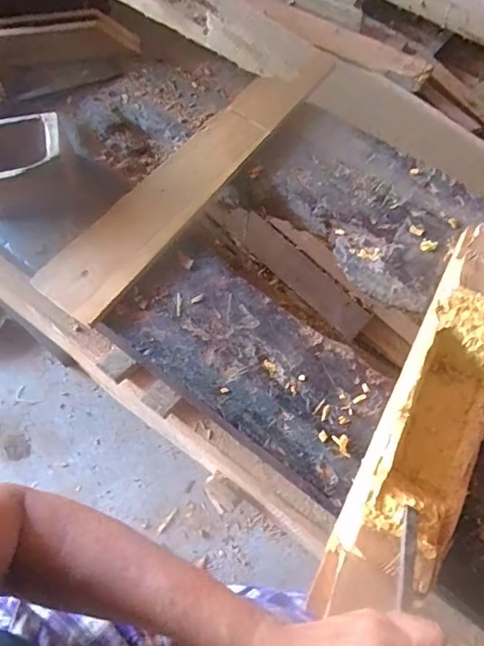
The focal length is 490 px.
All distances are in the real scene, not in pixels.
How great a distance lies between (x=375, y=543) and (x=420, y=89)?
0.954m

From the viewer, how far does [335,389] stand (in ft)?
1.565

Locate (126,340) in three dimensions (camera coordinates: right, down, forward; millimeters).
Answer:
(-118, 18, 502)

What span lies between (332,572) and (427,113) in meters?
0.833

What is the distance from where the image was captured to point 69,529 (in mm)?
348

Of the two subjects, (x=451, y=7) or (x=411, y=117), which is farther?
(x=451, y=7)

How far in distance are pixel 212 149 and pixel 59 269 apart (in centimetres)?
22.7

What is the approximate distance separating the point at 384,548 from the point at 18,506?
271mm

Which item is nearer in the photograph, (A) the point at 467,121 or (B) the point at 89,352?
(B) the point at 89,352

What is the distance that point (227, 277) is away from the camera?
0.530 m

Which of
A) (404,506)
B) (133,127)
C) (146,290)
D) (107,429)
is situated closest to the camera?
(404,506)

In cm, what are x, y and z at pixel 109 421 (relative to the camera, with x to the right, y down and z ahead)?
(-30.9, 23.0, 114.7)

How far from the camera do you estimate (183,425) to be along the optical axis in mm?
537

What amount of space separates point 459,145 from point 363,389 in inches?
26.28

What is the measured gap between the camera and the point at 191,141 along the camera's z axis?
0.592 m

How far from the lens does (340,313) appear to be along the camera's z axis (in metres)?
0.988

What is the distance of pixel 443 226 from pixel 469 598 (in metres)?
0.372

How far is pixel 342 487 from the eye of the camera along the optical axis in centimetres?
43.8

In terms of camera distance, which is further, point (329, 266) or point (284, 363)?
point (329, 266)

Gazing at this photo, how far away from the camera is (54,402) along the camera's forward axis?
1.195 meters

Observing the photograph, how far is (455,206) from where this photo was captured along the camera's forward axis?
0.568 meters

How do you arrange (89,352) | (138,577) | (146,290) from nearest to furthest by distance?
(138,577), (146,290), (89,352)

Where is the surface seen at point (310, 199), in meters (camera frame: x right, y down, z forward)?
(0.082, -0.146, 0.582)
